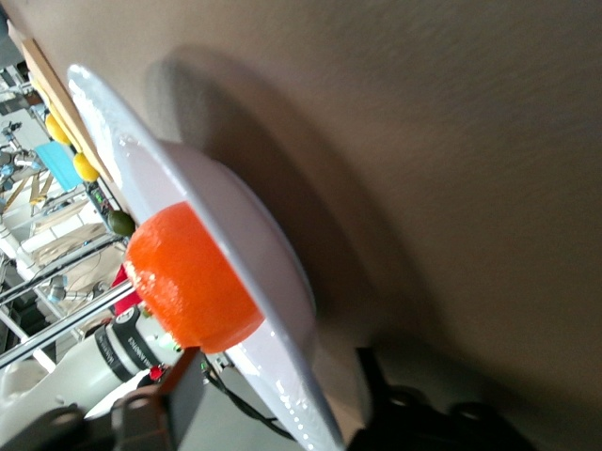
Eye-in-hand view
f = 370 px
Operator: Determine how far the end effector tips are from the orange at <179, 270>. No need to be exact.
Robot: 6 cm
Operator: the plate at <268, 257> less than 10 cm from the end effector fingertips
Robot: Yes
